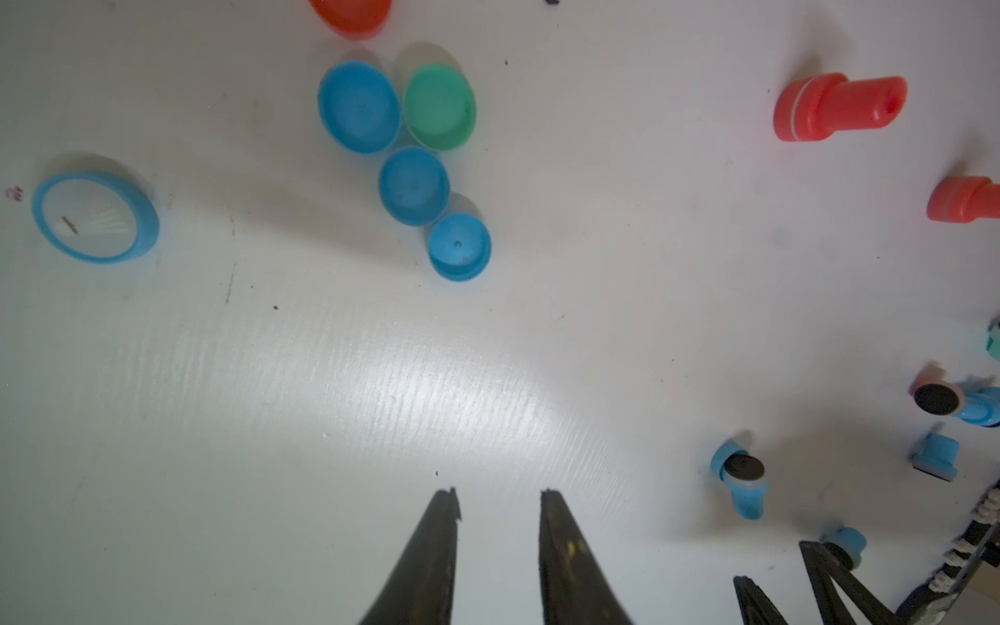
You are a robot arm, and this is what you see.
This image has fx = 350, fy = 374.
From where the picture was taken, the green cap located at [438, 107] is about 13 centimetres away.
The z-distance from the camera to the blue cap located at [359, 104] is 12 centimetres.
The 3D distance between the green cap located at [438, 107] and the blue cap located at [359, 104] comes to 3 centimetres.
